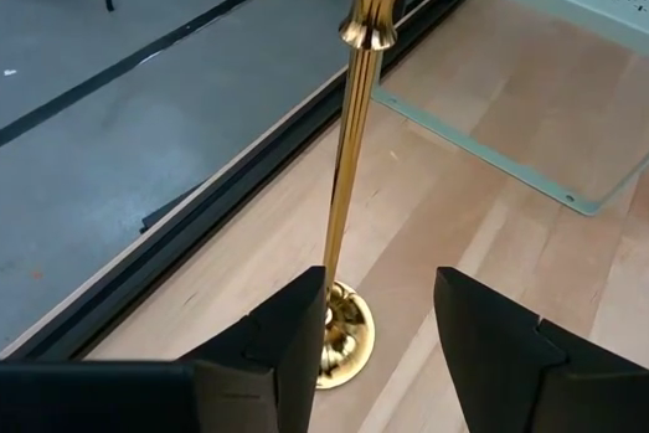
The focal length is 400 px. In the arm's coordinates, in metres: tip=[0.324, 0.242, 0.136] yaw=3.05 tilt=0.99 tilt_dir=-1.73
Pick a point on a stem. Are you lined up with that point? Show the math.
Stem: at (345, 173)
Spot straight below the gripper: (334, 400)
Error right in the image ≈ -0.010 m (measured in the arm's xy plane; from this camera angle, the point appears right of the landing spot)
Error up in the image ≈ 0.026 m
Image right, in the arm's axes = (cos(yaw), sin(yaw)) = (cos(3.05), sin(3.05)) = (-0.996, 0.091)
Image up, in the arm's axes = (-sin(yaw), cos(yaw)) = (-0.091, -0.996)
Move = error right × image right + error up × image up = -0.010 × (-0.996, 0.091) + 0.026 × (-0.091, -0.996) = (0.008, -0.027) m
Goal = tip + move = (0.324, 0.242) + (0.008, -0.027) = (0.332, 0.215) m
Distance to move = √(0.008² + (-0.027)²) = 0.028 m
Lined up (within 0.02 m)? 0.028 ≥ 0.02, so no
